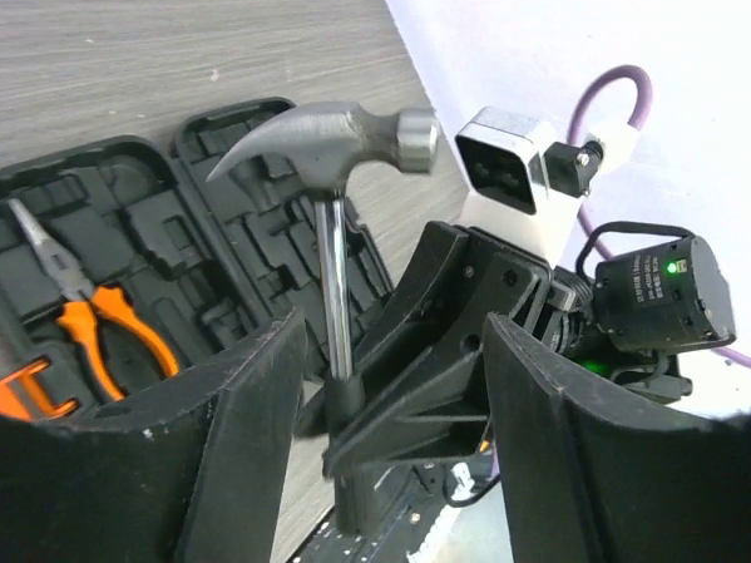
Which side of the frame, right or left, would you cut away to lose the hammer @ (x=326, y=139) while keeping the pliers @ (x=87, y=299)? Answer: right
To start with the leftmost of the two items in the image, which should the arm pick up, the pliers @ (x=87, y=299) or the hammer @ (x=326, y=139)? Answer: the pliers
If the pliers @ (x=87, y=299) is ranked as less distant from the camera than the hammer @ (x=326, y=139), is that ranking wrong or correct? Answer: wrong
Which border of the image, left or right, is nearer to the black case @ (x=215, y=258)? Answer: left
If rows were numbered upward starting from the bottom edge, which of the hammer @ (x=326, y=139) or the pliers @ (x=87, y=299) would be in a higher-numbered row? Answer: the hammer
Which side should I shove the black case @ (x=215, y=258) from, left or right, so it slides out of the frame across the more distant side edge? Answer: left
